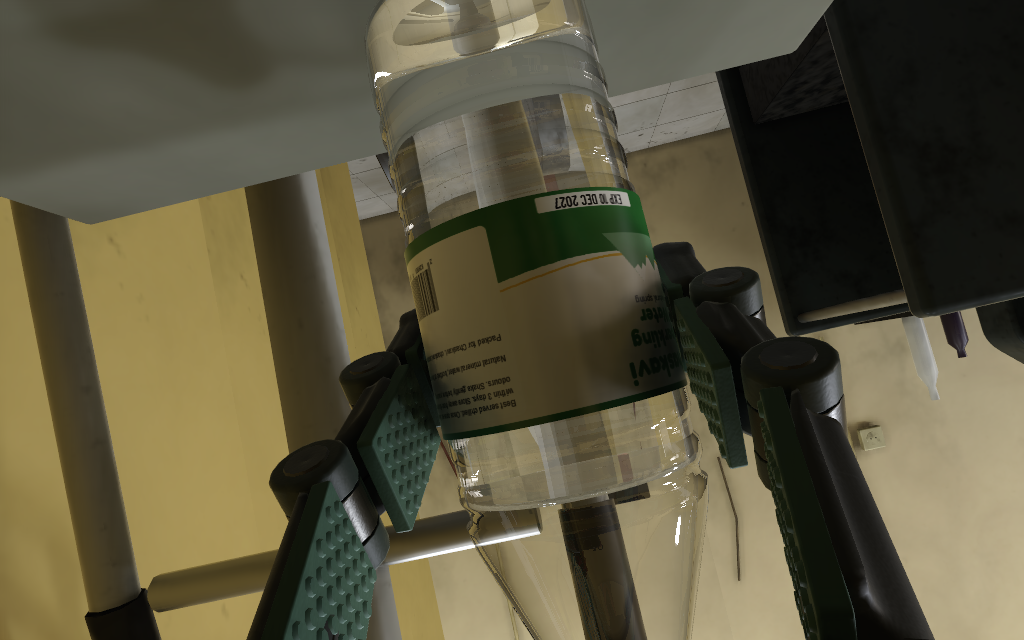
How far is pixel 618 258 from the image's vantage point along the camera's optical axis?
14.0 centimetres

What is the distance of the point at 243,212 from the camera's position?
0.958 metres

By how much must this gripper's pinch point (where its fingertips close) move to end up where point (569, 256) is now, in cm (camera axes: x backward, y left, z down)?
(3.5, -0.2, -2.0)

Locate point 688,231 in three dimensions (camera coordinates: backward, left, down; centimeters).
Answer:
(-273.4, -78.7, -39.5)

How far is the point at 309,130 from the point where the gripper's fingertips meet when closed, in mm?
119

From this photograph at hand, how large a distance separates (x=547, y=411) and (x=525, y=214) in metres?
0.043

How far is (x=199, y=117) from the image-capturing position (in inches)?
7.58

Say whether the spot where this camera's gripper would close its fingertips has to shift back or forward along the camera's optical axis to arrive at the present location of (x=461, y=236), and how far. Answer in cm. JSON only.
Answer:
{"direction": "back", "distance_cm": 3.1}

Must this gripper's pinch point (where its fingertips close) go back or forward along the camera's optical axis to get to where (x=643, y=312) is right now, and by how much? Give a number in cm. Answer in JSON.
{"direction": "back", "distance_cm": 2.9}

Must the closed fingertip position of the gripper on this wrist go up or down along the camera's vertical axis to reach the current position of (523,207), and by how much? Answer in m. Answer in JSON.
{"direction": "up", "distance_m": 0.030}

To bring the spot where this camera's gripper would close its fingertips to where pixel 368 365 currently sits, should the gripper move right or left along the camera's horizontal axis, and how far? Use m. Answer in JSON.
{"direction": "left", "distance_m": 0.047}

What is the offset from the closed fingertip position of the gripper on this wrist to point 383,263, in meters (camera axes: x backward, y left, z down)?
(-2.685, 0.609, -0.269)

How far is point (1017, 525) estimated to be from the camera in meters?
2.514

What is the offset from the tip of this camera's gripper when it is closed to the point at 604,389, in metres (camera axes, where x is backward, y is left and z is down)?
(0.038, -0.009, 0.009)

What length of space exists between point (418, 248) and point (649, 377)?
62 millimetres

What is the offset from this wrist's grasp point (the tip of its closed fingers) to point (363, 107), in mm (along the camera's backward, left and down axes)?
(-40, 61, -78)

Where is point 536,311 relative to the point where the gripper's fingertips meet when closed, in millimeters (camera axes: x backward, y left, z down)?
(37, 5, -8)

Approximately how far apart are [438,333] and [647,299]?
0.050 metres

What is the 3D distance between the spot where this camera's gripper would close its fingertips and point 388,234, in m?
2.787

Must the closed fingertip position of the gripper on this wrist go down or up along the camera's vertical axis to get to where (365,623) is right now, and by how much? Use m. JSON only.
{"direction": "down", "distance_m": 0.049}
